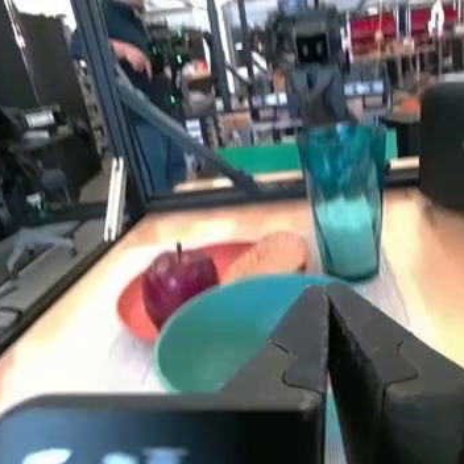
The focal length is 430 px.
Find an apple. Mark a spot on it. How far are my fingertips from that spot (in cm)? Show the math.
Where the fingertips would meet: pixel (317, 309), depth ≈ 10.9 cm
Apple: pixel (181, 274), depth ≈ 36.6 cm
Forward = object depth - fingertip depth = 36.6 - 10.9 = 25.7 cm
Right of the fingertips ≈ -9.1 cm
Down from the fingertips ≈ 1.5 cm
Distance = sqrt(forward^2 + right^2 + down^2) = sqrt(25.7^2 + (-9.1)^2 + 1.5^2) = 27.3 cm
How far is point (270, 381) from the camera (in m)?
0.061
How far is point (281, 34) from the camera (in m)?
0.555
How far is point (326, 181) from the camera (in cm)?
41.6
